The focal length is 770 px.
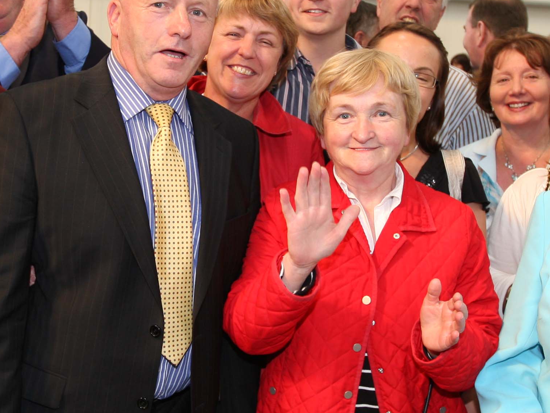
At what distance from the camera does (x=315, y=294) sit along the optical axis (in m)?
1.83

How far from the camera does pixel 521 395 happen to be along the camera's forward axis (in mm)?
1907

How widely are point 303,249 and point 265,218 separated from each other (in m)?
0.35

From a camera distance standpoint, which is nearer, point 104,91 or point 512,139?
point 104,91

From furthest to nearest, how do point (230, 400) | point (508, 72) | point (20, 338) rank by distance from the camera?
point (508, 72) → point (230, 400) → point (20, 338)

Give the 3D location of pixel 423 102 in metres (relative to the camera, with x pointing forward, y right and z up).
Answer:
(2.75, 0.53, 0.37)

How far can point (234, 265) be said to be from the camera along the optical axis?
6.77 ft

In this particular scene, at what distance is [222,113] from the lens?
215 cm

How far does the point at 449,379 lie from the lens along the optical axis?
1.90 meters

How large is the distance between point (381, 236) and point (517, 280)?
38cm

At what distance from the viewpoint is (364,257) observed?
1.99 meters

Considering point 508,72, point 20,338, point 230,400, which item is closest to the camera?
point 20,338

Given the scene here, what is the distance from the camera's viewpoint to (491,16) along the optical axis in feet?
15.9

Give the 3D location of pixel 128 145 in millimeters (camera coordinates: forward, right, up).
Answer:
(1852, -353, 146)

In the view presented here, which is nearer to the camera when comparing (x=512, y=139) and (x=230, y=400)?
(x=230, y=400)

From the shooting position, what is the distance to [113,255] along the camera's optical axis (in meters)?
1.78

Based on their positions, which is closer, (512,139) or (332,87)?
(332,87)

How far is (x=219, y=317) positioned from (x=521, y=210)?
1194 mm

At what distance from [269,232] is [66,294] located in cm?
57

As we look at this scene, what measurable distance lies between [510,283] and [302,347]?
0.93 metres

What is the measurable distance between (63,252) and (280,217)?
59 centimetres

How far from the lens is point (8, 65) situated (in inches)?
104

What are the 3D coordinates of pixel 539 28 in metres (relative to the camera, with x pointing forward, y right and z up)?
(10.90, 3.70, 2.49)
